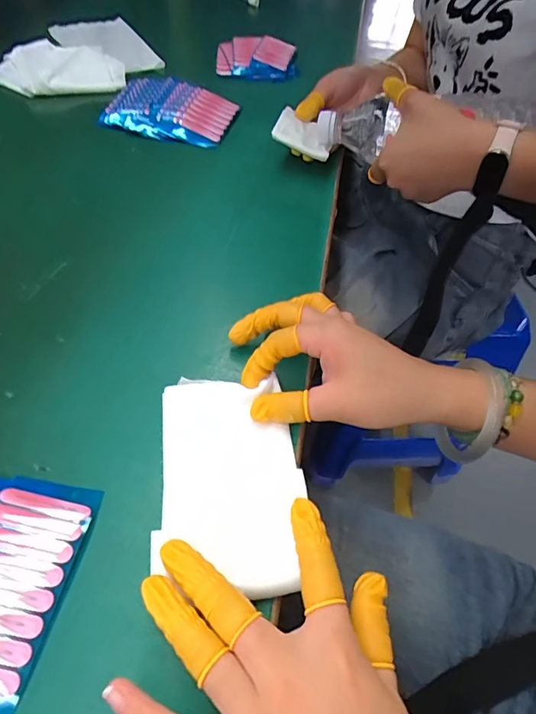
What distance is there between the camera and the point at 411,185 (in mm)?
442

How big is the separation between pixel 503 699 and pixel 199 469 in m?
0.31

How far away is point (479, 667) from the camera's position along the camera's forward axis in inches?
14.57

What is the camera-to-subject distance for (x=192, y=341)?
35.2 centimetres

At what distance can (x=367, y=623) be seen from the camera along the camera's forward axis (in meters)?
0.23

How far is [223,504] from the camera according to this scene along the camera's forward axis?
27.4cm

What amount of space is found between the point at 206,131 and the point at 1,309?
0.33 m

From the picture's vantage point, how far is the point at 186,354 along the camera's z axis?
34.3 centimetres

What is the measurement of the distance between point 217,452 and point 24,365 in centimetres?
16.2

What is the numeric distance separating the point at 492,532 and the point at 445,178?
3.114 feet

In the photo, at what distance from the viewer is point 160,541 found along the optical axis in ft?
0.83

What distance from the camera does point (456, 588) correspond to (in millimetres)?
406

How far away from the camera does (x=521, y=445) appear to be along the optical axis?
1.062ft

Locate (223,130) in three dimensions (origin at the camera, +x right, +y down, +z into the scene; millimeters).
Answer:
(-54, -277, 548)

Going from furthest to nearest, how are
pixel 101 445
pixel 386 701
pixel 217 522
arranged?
1. pixel 101 445
2. pixel 217 522
3. pixel 386 701

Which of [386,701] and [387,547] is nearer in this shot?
[386,701]

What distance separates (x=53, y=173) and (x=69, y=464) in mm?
346

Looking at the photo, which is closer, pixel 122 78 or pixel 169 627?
pixel 169 627

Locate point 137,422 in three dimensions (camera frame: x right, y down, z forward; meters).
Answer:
(-0.089, 0.045, 0.309)

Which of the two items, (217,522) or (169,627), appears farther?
(217,522)

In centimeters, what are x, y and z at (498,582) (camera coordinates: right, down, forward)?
(21.6, 21.1, 42.0)

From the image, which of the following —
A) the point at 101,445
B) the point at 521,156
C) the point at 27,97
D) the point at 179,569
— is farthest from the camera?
the point at 27,97

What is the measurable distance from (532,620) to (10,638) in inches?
16.08
